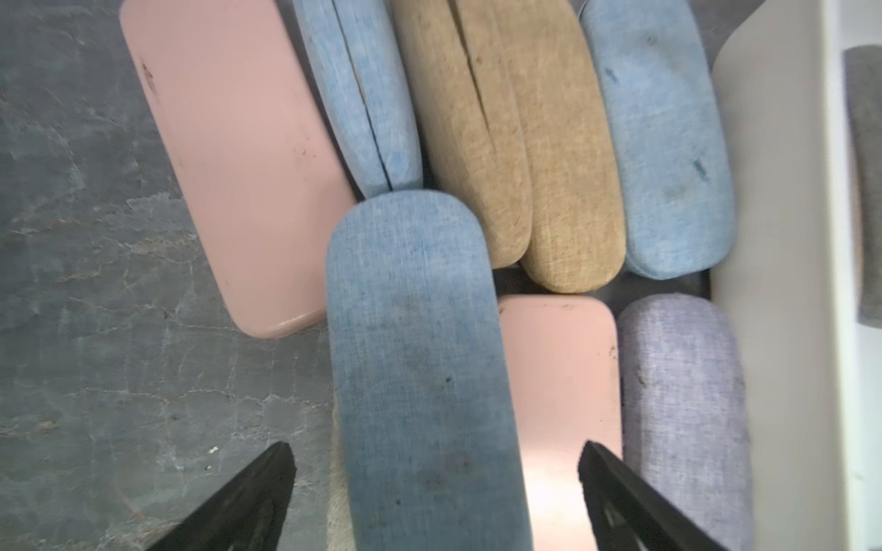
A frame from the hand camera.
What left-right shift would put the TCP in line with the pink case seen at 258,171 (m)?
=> Left by 0.080 m.
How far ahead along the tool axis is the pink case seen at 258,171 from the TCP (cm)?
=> 8.1 cm.
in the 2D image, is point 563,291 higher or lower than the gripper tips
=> Higher.
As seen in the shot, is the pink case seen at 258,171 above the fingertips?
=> Yes.
